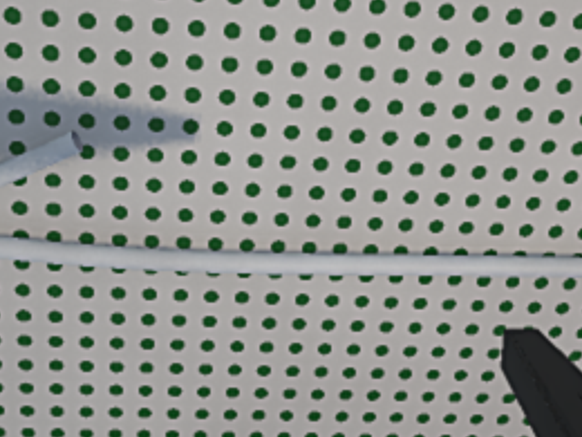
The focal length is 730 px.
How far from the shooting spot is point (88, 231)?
8.43 inches

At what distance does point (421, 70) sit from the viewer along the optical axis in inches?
7.82

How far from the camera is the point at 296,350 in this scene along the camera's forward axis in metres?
0.244

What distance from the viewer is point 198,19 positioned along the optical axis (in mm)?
185

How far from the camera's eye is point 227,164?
207 millimetres
